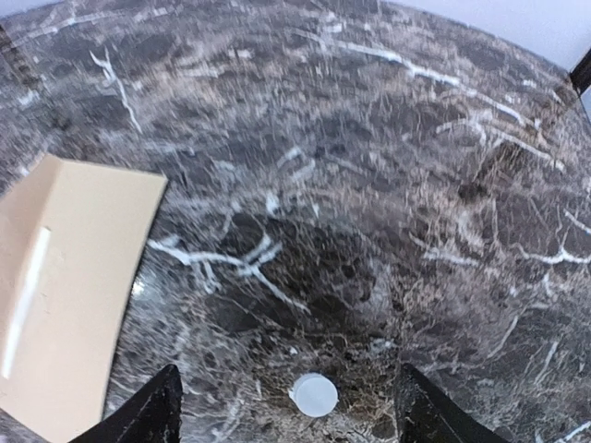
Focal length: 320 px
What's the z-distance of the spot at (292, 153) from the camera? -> 23.5 cm
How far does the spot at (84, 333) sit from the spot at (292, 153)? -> 20.0 cm
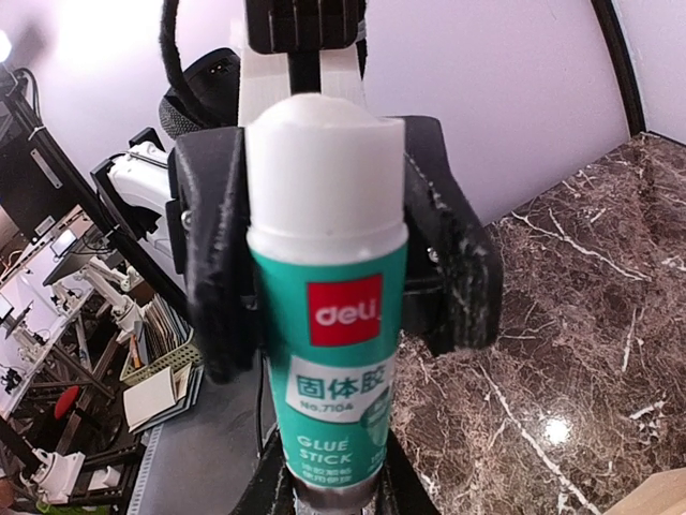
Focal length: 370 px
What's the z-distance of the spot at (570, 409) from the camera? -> 29.9 cm
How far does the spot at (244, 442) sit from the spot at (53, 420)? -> 300.6 cm
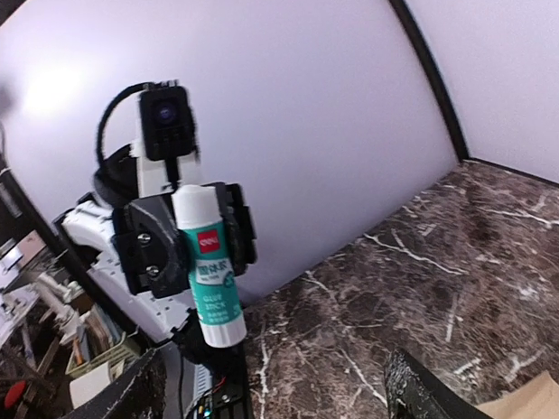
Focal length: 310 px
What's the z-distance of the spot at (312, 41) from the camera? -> 60.6 cm
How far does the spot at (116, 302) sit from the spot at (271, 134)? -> 56.9 cm
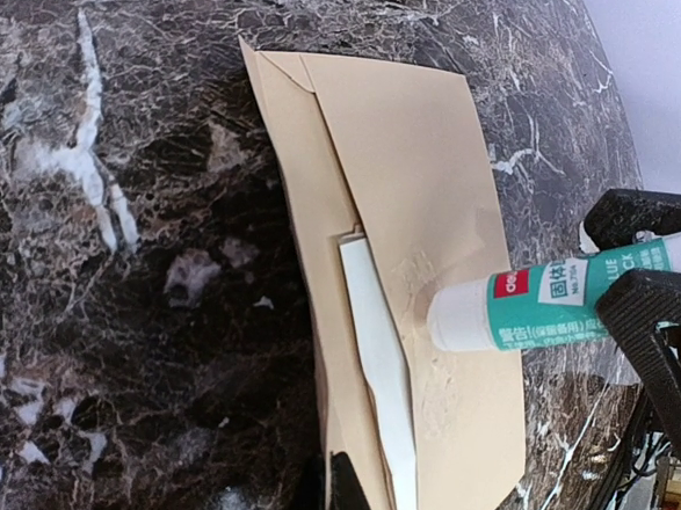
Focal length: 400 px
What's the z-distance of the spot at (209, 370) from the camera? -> 9.8 cm
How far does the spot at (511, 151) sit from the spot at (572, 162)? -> 10.4 cm
